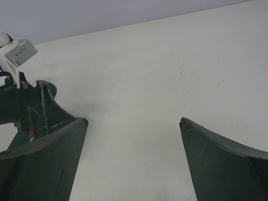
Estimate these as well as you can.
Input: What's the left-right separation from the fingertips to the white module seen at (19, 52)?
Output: Left: 16.7 cm.
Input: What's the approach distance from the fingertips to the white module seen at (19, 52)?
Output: 12.7 cm.
